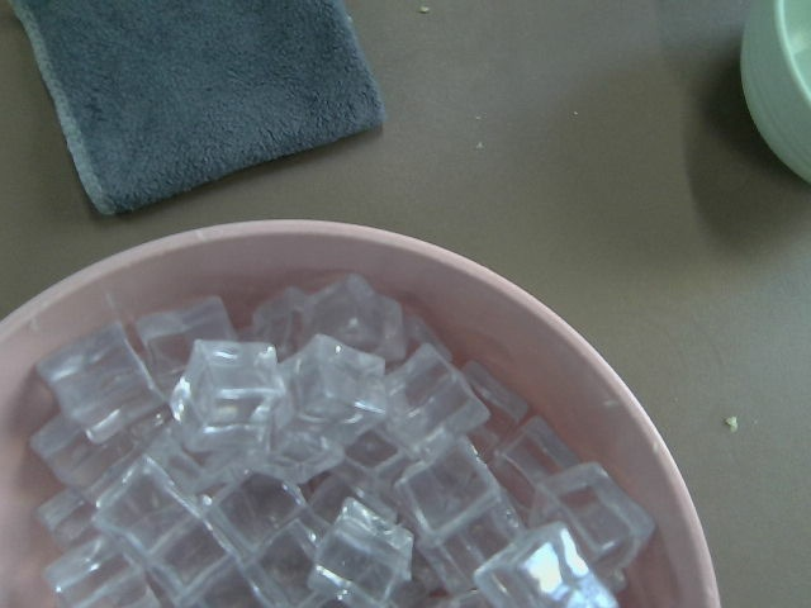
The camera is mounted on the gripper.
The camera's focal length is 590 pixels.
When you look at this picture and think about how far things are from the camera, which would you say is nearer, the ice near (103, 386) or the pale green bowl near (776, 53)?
the ice
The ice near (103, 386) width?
0.024m
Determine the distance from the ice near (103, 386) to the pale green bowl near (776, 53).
0.250m
